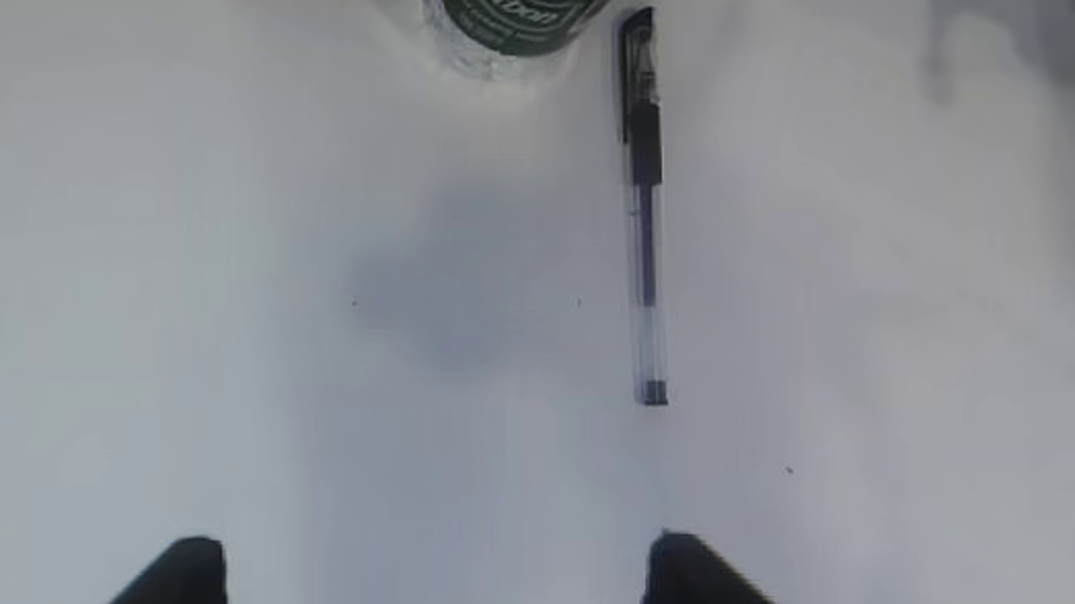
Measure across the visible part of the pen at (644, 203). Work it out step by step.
Real size: about 14.9 cm
Edge pixels: (634, 15), (656, 405)
Size in the image = sqrt((656 - 634)^2 + (405 - 15)^2) = 391 px
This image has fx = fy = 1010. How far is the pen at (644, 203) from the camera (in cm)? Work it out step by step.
Depth = focal length * real size / size in the image = 1010 * 14.9 / 391 = 38.5 cm
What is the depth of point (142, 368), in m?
0.334
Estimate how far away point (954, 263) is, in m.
0.408
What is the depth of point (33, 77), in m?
0.339
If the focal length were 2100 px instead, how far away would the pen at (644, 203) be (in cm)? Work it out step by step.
Depth = focal length * real size / size in the image = 2100 * 14.9 / 391 = 80.0 cm
